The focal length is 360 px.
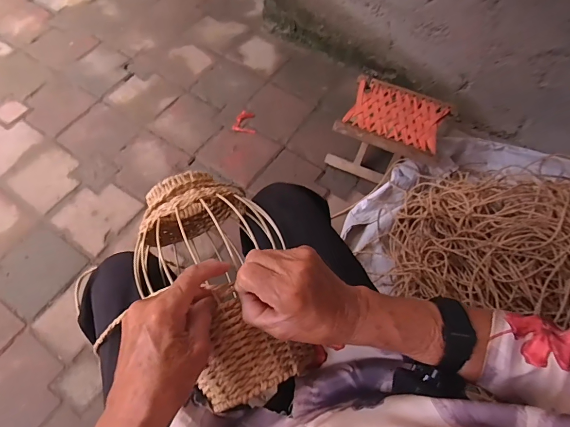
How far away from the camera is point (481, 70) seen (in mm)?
1123

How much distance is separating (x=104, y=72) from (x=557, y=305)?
1510 mm

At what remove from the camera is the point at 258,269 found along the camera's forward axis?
0.998 ft

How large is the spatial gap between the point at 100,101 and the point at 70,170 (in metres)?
0.285

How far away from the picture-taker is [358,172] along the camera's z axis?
3.670ft

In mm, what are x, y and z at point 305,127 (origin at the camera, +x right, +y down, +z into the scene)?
(69, -288, 1218)

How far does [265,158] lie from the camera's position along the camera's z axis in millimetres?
1132

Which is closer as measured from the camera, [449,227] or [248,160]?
[449,227]

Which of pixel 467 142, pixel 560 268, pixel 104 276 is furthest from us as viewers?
pixel 467 142

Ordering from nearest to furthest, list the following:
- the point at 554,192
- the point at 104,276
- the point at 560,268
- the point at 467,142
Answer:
the point at 104,276 < the point at 560,268 < the point at 554,192 < the point at 467,142

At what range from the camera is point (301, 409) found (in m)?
0.342

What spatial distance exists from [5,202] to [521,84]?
1.544 m

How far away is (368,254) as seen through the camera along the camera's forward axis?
98.0 centimetres

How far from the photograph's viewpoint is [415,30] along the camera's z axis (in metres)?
1.115

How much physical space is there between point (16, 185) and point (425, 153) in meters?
1.165

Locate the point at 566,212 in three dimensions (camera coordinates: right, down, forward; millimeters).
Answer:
(693, -3, 906)

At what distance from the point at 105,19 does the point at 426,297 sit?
152.7cm

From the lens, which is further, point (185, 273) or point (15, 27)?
point (15, 27)

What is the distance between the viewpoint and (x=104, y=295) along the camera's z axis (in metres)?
0.452

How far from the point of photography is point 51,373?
82.1 cm

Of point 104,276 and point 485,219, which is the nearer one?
point 104,276

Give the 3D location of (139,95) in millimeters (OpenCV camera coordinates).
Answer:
(-504, -410, 1247)

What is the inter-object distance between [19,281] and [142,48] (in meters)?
0.926
